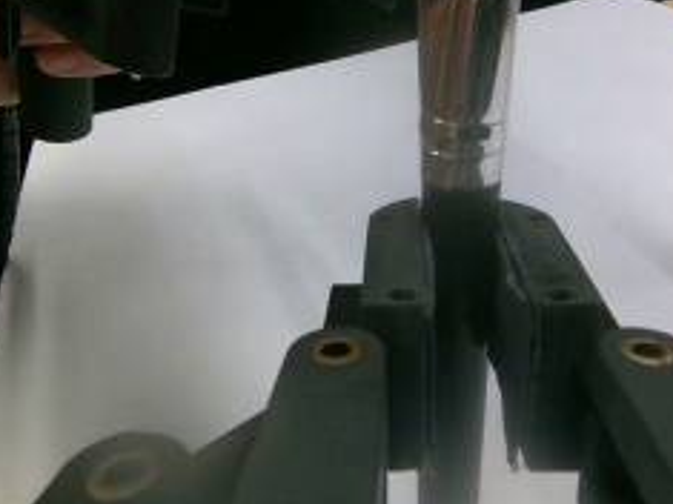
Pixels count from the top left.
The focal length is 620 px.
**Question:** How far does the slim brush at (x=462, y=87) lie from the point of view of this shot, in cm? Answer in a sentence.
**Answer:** Relative to the camera, the slim brush at (x=462, y=87) sits at a depth of 6.9 centimeters.

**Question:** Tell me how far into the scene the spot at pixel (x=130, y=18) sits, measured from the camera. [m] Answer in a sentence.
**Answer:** The distance between the lens and the spot at pixel (x=130, y=18) is 0.114 meters.

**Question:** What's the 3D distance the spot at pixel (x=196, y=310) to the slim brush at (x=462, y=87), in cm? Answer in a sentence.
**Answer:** The straight-line distance between the spot at pixel (x=196, y=310) and the slim brush at (x=462, y=87) is 23.4 centimeters.

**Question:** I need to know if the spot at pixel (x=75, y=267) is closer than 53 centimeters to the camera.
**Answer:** Yes

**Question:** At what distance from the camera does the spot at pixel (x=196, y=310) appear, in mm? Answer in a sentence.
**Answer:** Measured from the camera, the spot at pixel (x=196, y=310) is 286 millimeters away.

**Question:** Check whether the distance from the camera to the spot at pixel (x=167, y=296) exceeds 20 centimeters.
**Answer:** Yes

